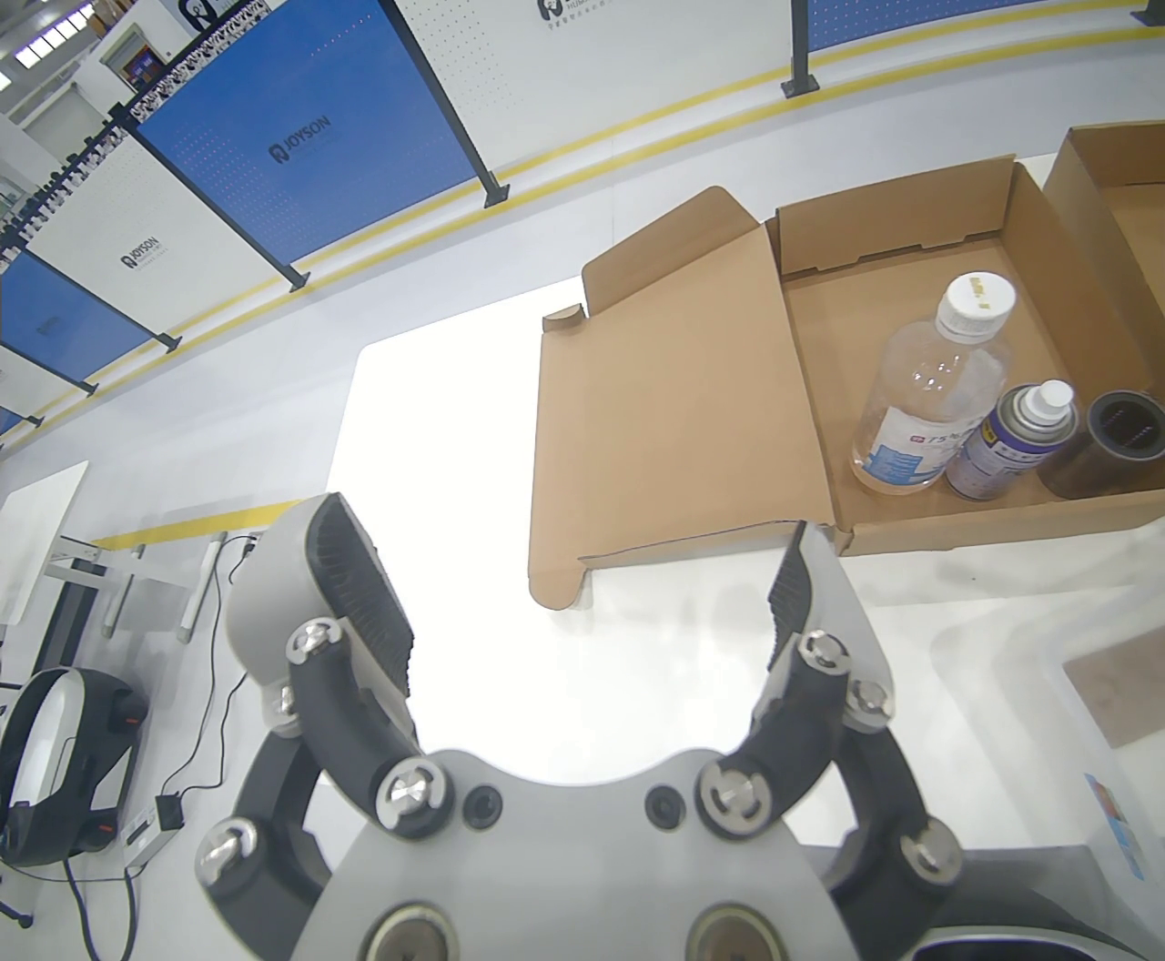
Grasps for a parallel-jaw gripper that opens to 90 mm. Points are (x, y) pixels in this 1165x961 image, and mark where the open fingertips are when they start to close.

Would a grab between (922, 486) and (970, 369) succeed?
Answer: No

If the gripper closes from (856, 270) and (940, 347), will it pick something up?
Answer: No

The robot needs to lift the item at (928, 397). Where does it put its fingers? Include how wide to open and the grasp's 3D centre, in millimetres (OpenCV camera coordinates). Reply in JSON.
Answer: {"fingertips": [[907, 317], [1016, 360]], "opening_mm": 56, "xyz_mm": [202, -85, 217]}

